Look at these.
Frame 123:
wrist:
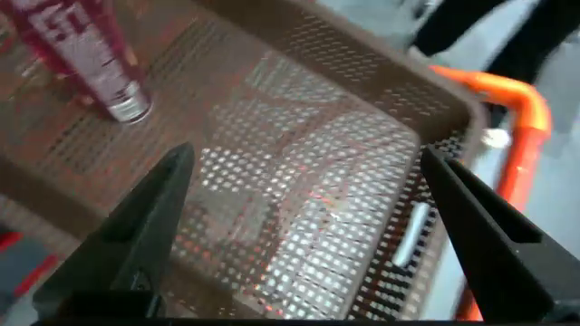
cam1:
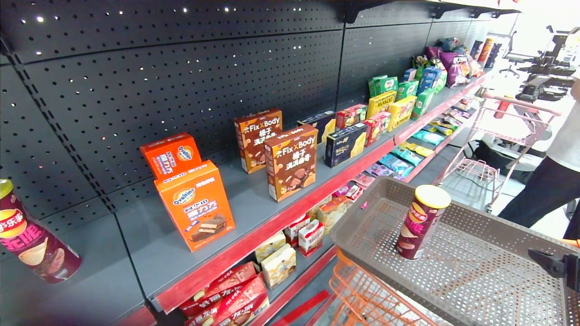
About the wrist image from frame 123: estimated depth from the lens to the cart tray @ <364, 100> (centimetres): 43
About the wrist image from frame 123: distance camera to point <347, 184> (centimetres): 39
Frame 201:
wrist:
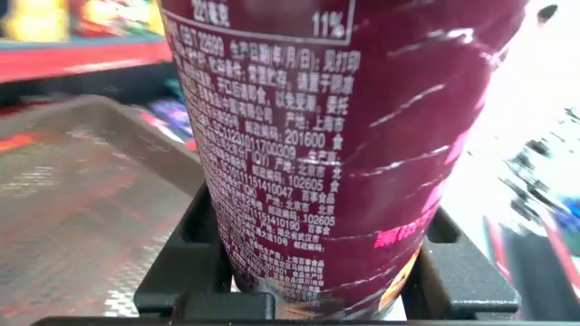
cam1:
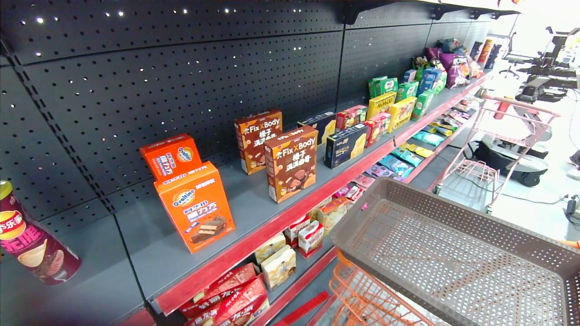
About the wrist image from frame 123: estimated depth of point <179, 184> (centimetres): 10
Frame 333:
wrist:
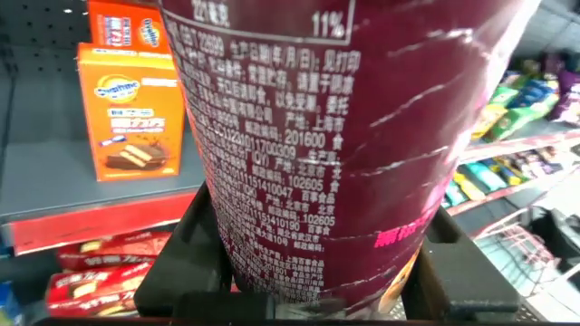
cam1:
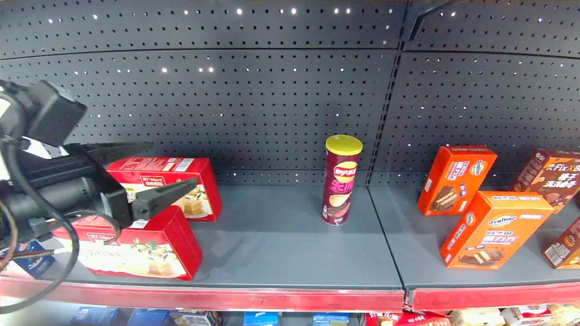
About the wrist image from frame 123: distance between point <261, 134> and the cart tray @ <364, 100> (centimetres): 16
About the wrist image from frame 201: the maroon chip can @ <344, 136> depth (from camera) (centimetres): 5
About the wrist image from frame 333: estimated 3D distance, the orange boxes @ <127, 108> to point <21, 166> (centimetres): 17
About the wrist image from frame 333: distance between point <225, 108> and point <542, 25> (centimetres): 131
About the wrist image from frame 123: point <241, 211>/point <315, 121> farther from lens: point <315, 121>
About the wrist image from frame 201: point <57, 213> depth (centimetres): 45
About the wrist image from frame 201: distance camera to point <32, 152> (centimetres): 49
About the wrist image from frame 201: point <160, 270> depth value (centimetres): 8
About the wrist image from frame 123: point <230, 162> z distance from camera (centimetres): 37
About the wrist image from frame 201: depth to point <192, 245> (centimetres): 8
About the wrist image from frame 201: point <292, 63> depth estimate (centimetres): 4
